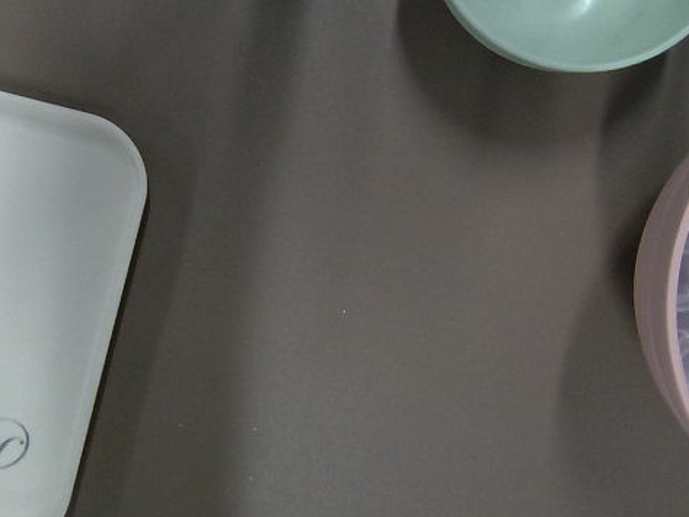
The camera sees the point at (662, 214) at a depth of 27.6 cm.
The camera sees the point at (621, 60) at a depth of 28.3 cm.
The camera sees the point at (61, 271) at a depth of 33.1 cm.
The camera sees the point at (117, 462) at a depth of 34.0 cm.
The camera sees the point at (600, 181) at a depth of 34.2 cm.
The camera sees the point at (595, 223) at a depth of 34.3 cm.
